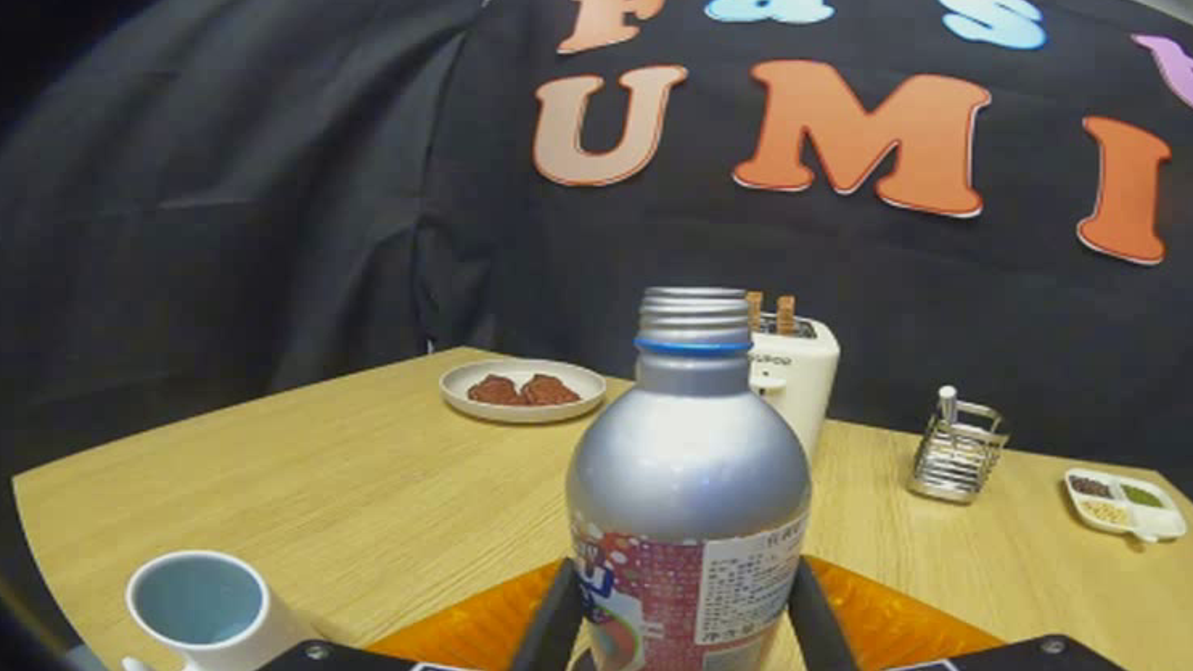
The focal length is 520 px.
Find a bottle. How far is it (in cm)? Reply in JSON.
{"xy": [687, 541], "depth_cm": 10.7}
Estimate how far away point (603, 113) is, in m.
0.835
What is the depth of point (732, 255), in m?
0.771
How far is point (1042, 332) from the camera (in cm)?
57.6
